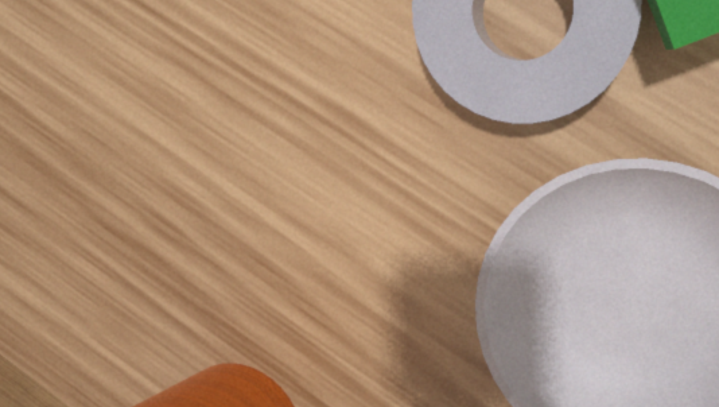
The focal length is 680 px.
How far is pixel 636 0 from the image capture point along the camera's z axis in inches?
7.63

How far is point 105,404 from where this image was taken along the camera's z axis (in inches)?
12.81

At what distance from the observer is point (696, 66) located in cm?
20.8

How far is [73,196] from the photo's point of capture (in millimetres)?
308

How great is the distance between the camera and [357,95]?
0.252 m

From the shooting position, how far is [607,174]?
0.672 ft

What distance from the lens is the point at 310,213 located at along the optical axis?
0.269 meters

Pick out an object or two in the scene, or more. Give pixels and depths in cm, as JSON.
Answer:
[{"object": "bowl", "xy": [648, 313], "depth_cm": 22.7}]

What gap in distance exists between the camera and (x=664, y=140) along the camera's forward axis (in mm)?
217
